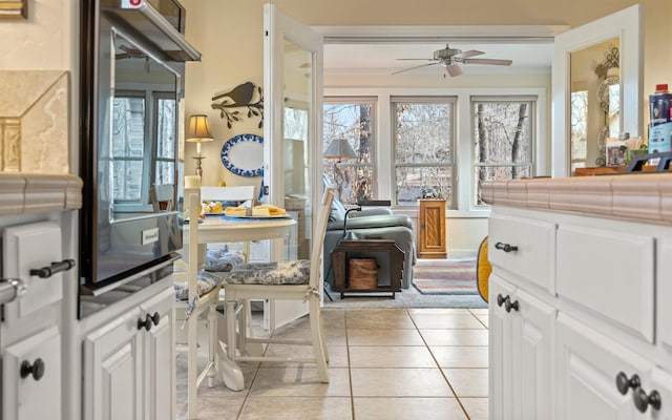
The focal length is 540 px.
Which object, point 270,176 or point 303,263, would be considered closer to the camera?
point 303,263

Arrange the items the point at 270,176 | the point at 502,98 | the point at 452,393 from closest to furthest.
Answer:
the point at 452,393 → the point at 270,176 → the point at 502,98

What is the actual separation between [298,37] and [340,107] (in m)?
4.00

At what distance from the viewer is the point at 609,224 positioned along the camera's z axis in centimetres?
89

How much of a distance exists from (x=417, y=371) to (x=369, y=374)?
0.26 metres

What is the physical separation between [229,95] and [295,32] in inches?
31.1

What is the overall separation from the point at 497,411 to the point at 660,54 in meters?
3.80

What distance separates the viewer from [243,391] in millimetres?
2518

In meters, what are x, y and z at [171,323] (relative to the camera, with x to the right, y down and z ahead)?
(-0.45, 0.31, 1.47)

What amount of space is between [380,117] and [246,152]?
382cm

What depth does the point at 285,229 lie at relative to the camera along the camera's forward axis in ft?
8.73

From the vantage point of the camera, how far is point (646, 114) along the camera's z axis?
392 cm

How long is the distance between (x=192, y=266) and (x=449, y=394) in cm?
129

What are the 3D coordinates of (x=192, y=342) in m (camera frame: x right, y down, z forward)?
(-0.60, 0.56, 2.26)

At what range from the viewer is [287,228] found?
2.68 metres

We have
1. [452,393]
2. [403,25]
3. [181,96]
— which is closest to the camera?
[181,96]

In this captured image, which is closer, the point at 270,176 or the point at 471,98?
the point at 270,176

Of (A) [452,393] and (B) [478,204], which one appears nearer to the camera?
(A) [452,393]

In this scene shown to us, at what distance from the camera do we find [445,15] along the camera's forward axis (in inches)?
168

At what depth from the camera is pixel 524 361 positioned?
1.29 m

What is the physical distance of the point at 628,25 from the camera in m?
3.63

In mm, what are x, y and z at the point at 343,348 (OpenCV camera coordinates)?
(47, 825, 3217)

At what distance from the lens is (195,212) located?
7.22ft
